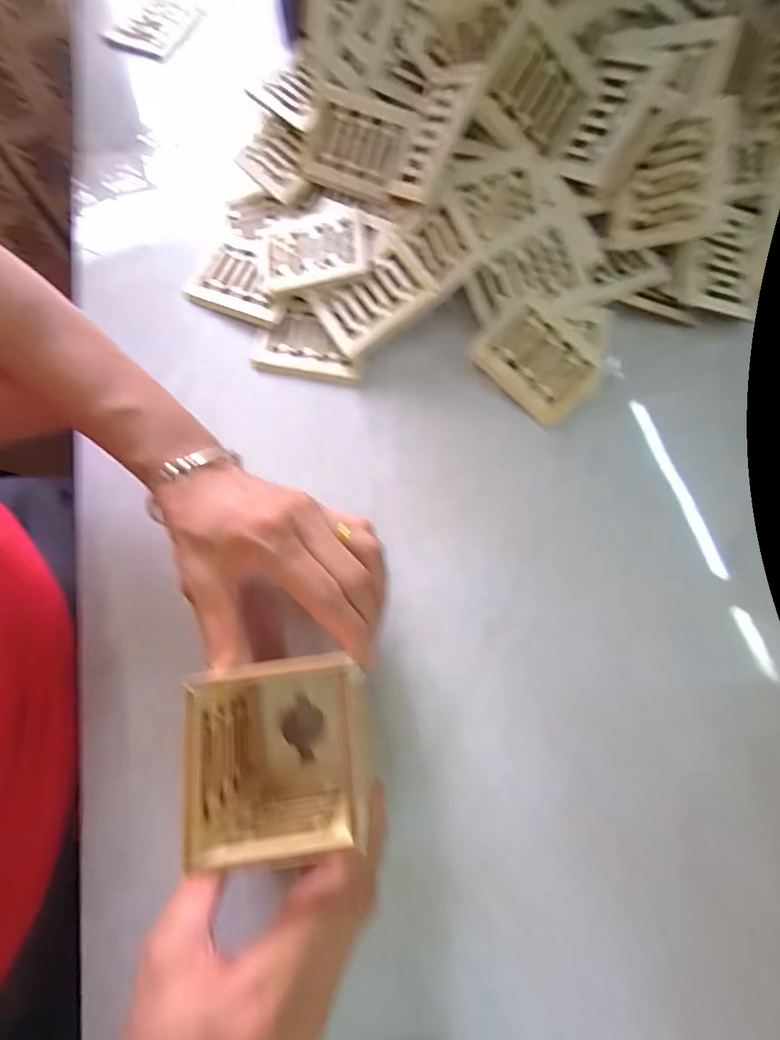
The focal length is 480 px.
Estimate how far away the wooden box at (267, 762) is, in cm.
22.0
